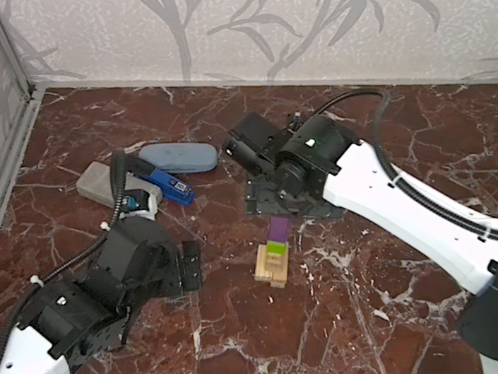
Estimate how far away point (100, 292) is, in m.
0.577
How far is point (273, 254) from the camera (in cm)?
86.8
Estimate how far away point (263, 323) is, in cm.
88.3
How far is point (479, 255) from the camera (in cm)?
48.1
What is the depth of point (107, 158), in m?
1.110
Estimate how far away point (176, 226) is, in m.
1.002
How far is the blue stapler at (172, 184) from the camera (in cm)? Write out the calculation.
Edges: (153, 166), (190, 203)
True span: about 10.3 cm
Span in the image = sqrt((190 - 153)^2 + (203 - 166)^2) = 52 px
Focal length: about 520 px
Distance from the camera = focal length * true span / span in the image = 520 * 10.3 / 52 = 103.0 cm
